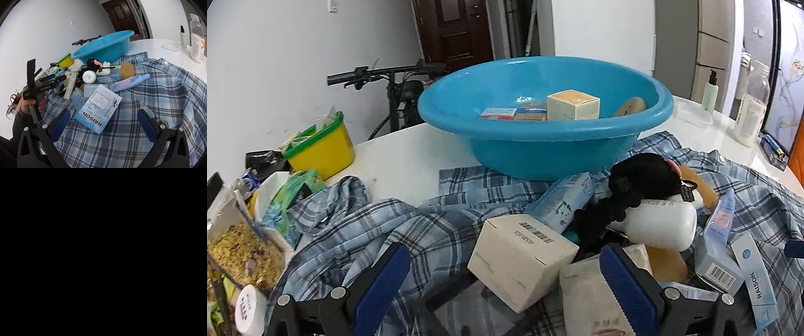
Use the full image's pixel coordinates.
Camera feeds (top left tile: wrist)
* **estimated width of the blue RAISON box near (99,108):** 0.05 m
* **measured distance the plaid shirt near (155,103) to the blue tube near (129,83):** 0.08 m
* **the blue RAISON box near (99,108) depth from viewpoint:** 0.14 m
* **range the blue RAISON box near (99,108) to the orange soap box near (127,69):** 0.14 m
